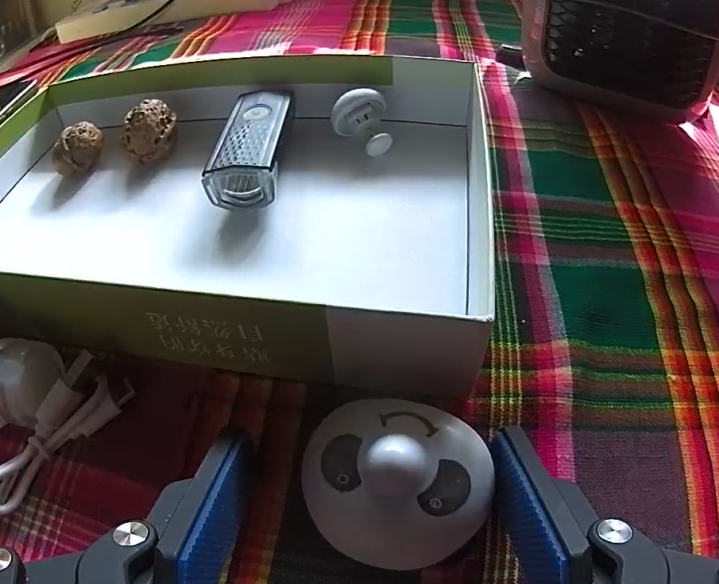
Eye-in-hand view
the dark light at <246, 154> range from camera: 0.173 metres
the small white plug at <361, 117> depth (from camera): 0.199 metres
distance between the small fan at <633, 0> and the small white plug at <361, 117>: 0.154 metres
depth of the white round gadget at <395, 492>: 0.098 metres
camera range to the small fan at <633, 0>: 0.184 metres
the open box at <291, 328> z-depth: 0.117 metres
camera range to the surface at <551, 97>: 0.247 metres
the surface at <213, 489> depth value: 0.090 metres
